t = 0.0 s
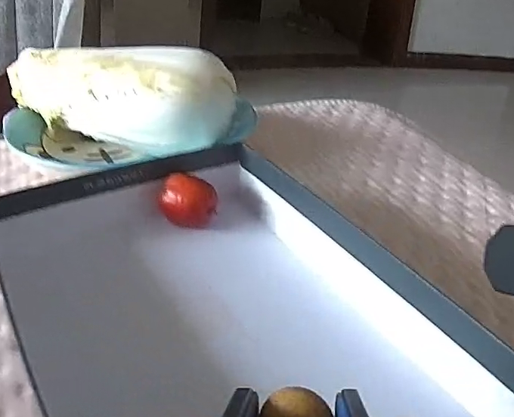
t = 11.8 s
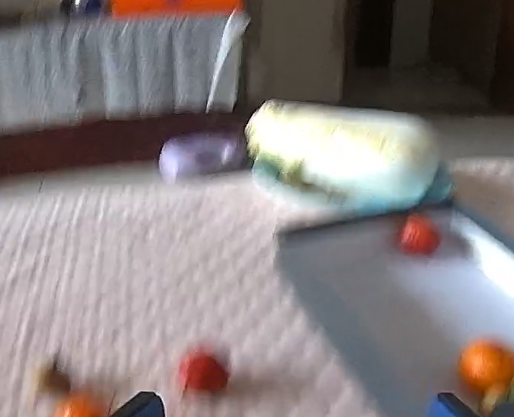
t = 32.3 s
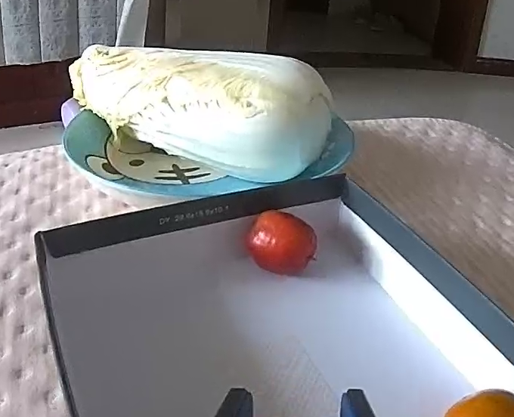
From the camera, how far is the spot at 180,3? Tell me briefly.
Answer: 195.4 cm, roughly.
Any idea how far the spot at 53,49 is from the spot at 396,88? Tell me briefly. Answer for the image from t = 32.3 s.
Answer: ~136.4 cm
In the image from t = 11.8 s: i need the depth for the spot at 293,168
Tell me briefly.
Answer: 58.9 cm or so.
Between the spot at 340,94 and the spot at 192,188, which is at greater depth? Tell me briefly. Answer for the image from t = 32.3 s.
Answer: The spot at 340,94 is further away.
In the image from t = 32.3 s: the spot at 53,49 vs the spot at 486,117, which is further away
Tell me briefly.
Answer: The spot at 486,117 is further away.
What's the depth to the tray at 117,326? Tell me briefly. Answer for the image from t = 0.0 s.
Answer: I'd say 27.3 cm.
